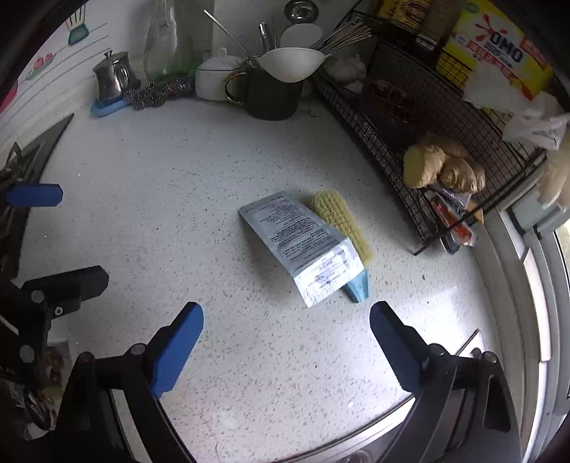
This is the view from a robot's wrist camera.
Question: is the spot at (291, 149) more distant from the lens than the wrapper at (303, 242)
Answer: yes

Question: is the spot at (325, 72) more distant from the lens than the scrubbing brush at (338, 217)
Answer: yes

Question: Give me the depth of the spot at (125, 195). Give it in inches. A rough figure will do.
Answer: ~7 inches

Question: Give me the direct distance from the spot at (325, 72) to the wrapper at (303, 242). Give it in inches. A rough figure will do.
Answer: ~11 inches

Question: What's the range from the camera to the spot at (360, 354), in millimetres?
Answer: ~154 millimetres

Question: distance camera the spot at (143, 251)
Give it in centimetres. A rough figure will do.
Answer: ~16 centimetres

